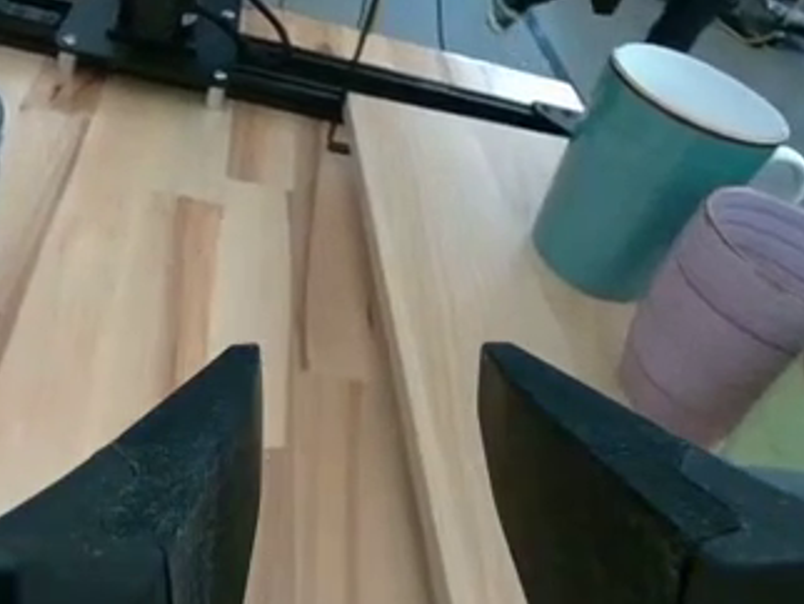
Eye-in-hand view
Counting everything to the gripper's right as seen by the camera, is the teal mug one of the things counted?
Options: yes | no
yes
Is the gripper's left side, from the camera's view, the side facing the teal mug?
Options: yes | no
no
